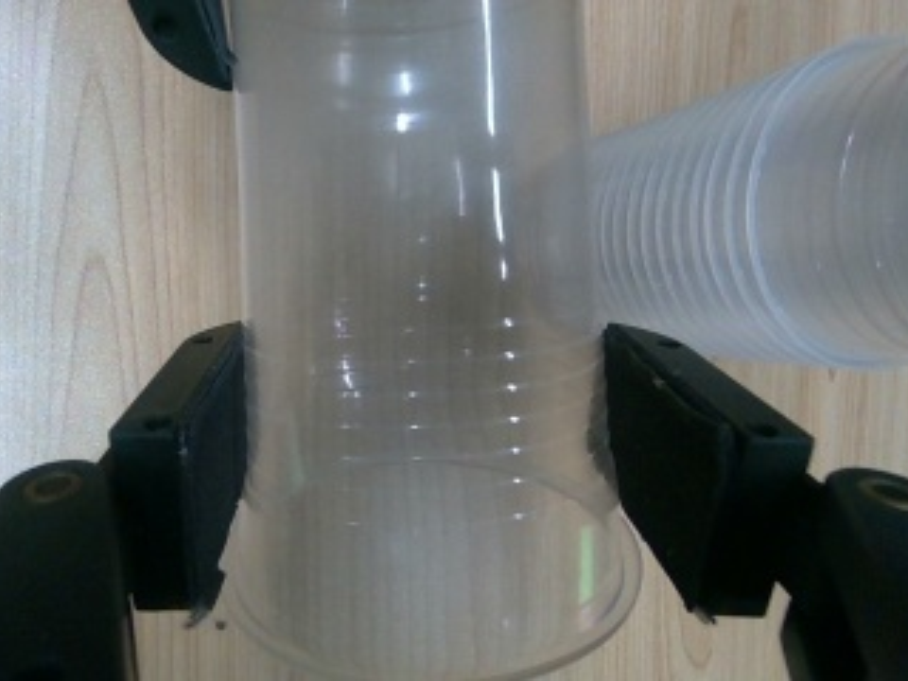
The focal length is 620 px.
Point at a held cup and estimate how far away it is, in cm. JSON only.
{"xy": [787, 214], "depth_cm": 11.8}
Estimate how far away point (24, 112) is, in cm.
16.4
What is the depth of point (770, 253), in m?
0.12
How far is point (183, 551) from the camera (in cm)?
6.9
